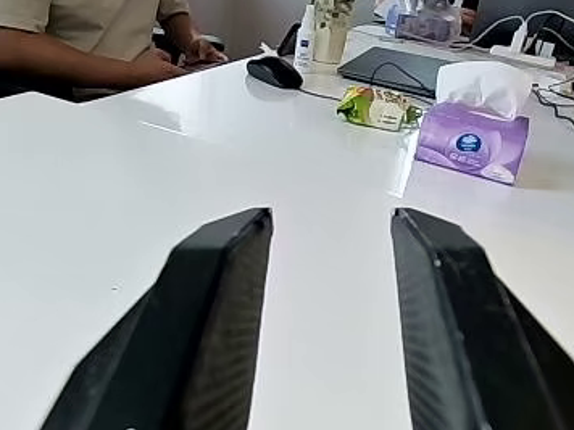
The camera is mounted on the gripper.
Depth estimate for the spot at column 107, row 52, please. -> 1.119 metres.
how far the spot at column 489, row 276 from the spot at column 413, row 390 -> 0.022 metres.
how much further is the spot at column 41, row 37 than the spot at column 413, row 390 from the cam -> 0.906 metres.
